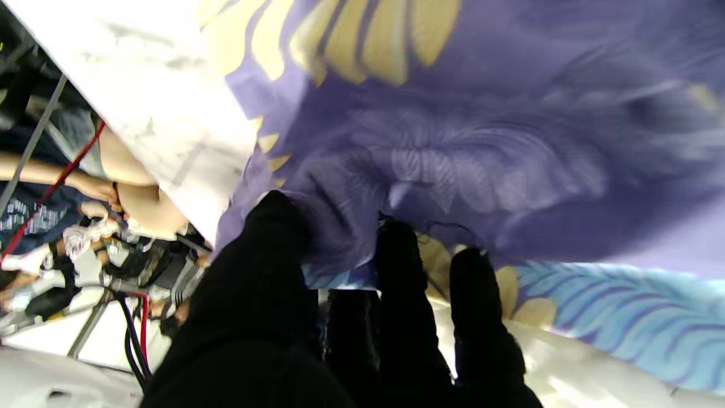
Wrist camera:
Measured from the camera, the point at (x=95, y=95) is 8.3 in away.
The point at (x=135, y=60) appears at a camera distance of 6.4 in.
Between the point at (x=363, y=144) and the point at (x=166, y=123), the one closer to the camera is the point at (x=363, y=144).
Seen from the camera, the point at (x=114, y=97) lies at a depth of 8.1 in.
The point at (x=76, y=59) has a depth from the camera of 7.0 in.
As far as I can tell, the point at (x=68, y=66) is 7.3 in from the camera.
